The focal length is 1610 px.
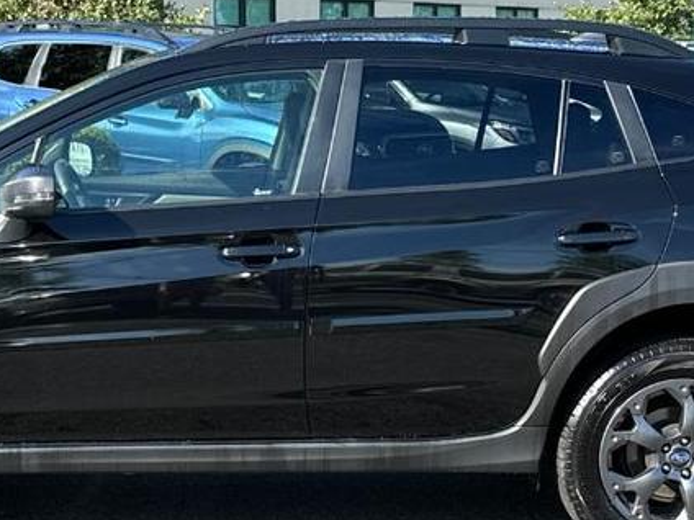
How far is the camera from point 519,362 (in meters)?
5.21

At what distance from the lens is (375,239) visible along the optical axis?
5138 mm

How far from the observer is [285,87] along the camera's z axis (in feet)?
17.6

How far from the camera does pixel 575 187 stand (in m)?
5.31

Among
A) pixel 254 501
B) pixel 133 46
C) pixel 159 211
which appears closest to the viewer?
pixel 159 211

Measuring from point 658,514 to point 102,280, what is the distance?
197cm

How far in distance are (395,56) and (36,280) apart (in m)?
1.42

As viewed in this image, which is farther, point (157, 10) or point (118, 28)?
point (157, 10)

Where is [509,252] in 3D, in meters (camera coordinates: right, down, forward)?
(0.51, -0.02, 5.18)

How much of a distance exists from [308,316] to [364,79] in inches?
33.1

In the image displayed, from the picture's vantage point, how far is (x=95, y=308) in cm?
502

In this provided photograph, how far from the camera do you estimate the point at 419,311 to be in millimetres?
5154

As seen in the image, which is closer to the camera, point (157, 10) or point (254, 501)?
point (254, 501)

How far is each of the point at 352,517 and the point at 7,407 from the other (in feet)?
4.72

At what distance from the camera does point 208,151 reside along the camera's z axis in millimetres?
5260

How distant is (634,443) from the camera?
5.28 m

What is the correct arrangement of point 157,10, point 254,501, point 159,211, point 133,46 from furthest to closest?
point 157,10, point 133,46, point 254,501, point 159,211

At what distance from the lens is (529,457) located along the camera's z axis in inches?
207

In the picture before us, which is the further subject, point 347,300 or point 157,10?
point 157,10

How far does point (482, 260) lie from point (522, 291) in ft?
0.54

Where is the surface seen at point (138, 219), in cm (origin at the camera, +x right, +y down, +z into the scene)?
(-66, -13, 508)

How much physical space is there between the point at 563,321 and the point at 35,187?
1.72 metres

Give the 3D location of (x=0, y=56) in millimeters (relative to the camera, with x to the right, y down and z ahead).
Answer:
(-3325, -1965, 15311)
